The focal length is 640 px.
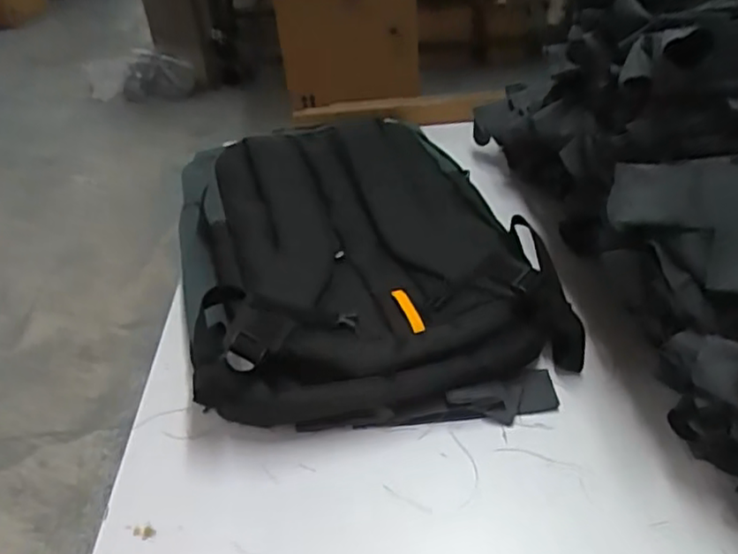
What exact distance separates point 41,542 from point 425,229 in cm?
128.7

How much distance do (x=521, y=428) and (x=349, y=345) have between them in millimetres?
170

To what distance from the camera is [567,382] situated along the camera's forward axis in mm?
604

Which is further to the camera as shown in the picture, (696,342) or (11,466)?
(11,466)

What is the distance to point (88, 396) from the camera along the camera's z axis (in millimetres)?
1934

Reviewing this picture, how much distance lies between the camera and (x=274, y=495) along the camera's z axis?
541mm

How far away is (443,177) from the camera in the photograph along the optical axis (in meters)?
0.819

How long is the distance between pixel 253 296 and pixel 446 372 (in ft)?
0.640

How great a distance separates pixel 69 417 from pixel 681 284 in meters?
1.857

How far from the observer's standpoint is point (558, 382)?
0.604 metres

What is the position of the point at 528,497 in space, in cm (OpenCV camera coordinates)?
(12.8, 17.6, 51.3)

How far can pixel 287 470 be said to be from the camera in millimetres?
561

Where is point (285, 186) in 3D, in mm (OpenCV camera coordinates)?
(-115, -124, 891)

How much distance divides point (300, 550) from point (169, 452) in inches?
6.47

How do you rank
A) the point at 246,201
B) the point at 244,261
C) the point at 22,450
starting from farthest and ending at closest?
1. the point at 22,450
2. the point at 246,201
3. the point at 244,261

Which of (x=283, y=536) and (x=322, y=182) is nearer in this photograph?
(x=283, y=536)

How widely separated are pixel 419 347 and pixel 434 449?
0.090 metres

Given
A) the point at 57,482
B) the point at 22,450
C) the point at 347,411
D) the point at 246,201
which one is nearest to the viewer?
the point at 347,411

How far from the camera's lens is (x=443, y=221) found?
31.20 inches

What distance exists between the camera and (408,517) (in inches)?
20.00

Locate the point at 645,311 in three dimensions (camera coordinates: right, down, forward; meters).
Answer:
(0.246, 0.031, 0.566)

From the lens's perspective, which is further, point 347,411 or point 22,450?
point 22,450

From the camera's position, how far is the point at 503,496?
51.5 centimetres
